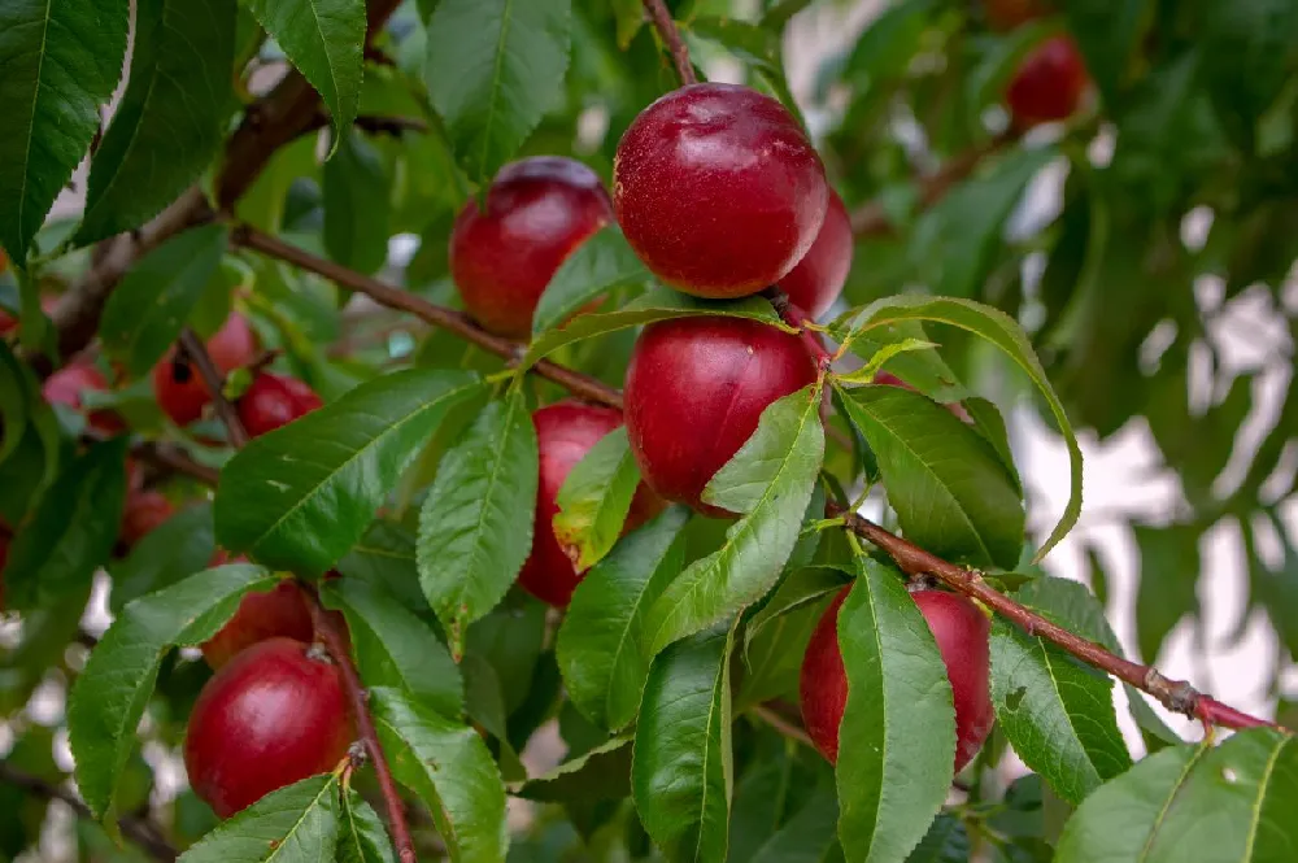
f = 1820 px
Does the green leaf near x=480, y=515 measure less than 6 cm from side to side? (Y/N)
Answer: Y
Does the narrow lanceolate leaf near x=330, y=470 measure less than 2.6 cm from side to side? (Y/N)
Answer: N
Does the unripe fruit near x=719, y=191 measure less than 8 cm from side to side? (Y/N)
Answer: Y
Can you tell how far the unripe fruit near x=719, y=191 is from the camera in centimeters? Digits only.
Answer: 47.9
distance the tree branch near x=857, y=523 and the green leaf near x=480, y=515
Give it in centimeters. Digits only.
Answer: 10.9
